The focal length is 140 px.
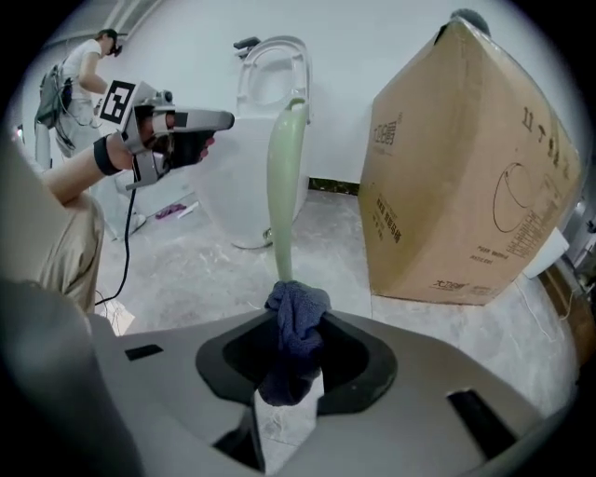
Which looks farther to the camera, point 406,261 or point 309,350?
point 406,261

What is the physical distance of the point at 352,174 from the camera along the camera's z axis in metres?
0.900

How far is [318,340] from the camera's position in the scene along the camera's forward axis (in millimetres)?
87

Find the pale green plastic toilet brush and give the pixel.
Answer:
[285,168]

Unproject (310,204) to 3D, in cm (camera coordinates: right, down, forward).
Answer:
(7.2, -21.9, 85.3)

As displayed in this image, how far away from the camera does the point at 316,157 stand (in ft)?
2.922

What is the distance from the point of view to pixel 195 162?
0.182 metres

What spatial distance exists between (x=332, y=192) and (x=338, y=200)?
0.498 feet

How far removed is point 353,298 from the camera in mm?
382

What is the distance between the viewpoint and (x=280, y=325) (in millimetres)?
94

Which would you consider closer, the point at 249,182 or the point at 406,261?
the point at 406,261

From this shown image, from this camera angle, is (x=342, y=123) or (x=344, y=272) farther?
(x=342, y=123)

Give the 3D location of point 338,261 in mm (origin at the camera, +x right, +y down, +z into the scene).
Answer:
(144, 78, 498)

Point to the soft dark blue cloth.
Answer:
(296,320)

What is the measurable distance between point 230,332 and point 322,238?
0.552 meters

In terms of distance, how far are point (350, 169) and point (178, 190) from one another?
1.400 metres

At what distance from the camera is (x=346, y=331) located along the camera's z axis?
70 millimetres

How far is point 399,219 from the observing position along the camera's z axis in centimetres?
30.6

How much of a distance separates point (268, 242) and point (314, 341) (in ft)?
1.609
